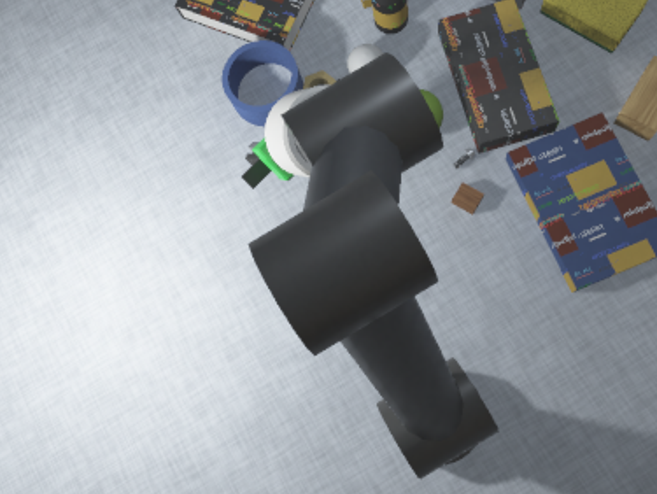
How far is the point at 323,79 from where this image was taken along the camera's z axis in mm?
881

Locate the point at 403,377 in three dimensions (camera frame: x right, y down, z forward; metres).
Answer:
(0.052, 0.090, 0.515)

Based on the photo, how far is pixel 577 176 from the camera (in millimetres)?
813

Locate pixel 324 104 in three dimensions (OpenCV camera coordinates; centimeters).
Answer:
(-0.2, -9.2, 47.1)

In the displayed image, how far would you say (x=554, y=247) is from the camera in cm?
80.2

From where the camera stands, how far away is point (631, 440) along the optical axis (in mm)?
774

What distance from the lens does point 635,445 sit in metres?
0.772

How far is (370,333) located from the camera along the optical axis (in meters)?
0.448

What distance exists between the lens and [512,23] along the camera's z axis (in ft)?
2.766

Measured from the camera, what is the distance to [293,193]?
874 millimetres

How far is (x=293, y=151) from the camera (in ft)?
1.831

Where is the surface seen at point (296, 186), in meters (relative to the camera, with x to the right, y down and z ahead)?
(-0.037, -0.072, 0.875)
